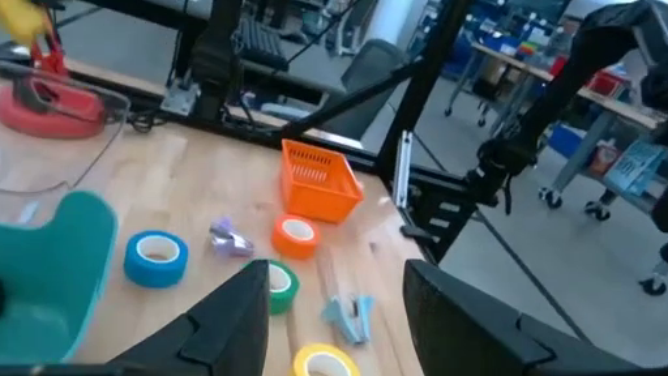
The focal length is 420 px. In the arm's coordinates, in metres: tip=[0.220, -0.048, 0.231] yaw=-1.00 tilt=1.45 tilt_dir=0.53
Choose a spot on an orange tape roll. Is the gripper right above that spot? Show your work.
Orange tape roll: at (296, 236)
Spot straight below the gripper: below the picture
Offset right in the picture ≈ 0.059 m
Offset up in the picture ≈ 0.362 m
Picture right, in the arm's axes = (cos(yaw), sin(yaw)) = (cos(-1.00), sin(-1.00)) = (0.540, -0.841)
Picture up, in the arm's axes = (-sin(yaw), cos(yaw)) = (0.841, 0.540)
Move = offset right × picture right + offset up × picture up = 0.059 × (0.540, -0.841) + 0.362 × (0.841, 0.540) = (0.336, 0.146) m
New position = tip + move = (0.220, -0.048) + (0.336, 0.146) = (0.556, 0.098) m
Distance to move = √(0.336² + 0.146²) = 0.366 m
Lined up (within 0.02 m)? 0.366 ≥ 0.02, so no
